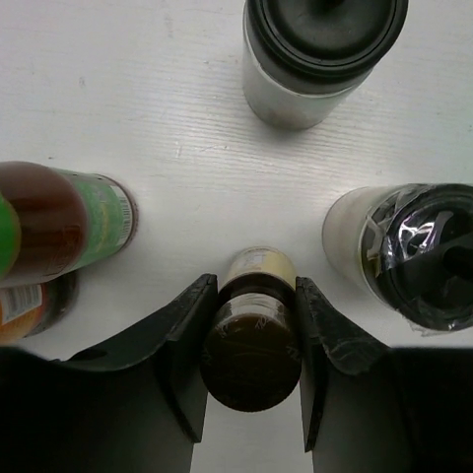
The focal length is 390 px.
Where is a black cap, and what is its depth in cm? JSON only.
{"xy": [318, 46], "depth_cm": 14.6}
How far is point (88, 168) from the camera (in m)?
0.25
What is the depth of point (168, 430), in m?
0.08
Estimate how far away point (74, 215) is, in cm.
15.9
